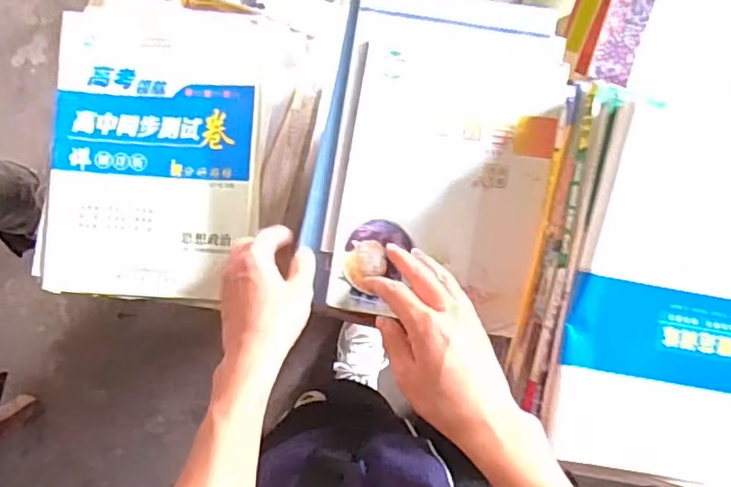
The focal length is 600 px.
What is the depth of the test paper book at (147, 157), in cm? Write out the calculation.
Endpoints: (134, 16), (134, 297)
Physical size ≈ 29.0 cm
Size in pixels = 297 - 16 = 281 px
Distance from the camera = focal length · physical size / size in pixels = 600 · 29.0 / 281 = 61.9 cm
